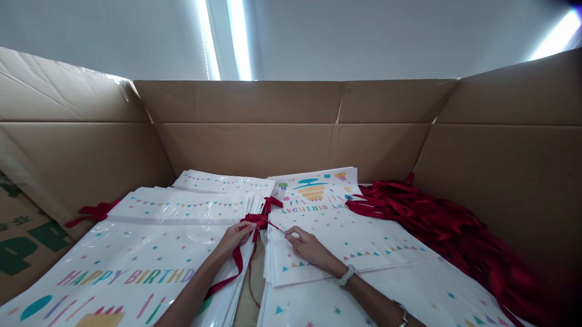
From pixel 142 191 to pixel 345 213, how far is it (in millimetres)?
729

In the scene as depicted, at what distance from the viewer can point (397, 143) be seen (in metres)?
0.584

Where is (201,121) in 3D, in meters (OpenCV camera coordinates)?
(-0.340, -0.222, 0.553)

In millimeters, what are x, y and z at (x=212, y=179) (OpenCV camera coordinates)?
(-334, 88, 615)

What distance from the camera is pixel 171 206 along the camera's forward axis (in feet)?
1.611

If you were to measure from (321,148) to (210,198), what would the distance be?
1.660 ft

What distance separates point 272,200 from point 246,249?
0.725 ft

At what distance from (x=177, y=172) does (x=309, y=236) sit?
0.670 meters

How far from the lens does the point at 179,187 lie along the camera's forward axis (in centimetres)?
58.2

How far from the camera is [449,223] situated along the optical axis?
0.420 meters

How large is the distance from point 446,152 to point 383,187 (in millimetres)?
302

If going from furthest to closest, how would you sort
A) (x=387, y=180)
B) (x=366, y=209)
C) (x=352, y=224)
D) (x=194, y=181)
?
(x=387, y=180), (x=194, y=181), (x=366, y=209), (x=352, y=224)

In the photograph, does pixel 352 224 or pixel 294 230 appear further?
pixel 352 224

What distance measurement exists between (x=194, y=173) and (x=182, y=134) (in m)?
0.221

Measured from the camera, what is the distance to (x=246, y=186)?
591 millimetres

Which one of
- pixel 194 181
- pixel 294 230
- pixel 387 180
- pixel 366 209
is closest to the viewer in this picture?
pixel 294 230

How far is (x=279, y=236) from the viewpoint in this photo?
15.89 inches

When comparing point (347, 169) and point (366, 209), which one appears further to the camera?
point (347, 169)

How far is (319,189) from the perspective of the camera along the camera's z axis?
67.0 cm

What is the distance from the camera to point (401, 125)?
549mm

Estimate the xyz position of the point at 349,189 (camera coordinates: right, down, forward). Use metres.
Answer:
(0.279, 0.156, 0.663)

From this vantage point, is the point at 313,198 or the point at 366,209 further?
the point at 313,198

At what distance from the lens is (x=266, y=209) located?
522 millimetres
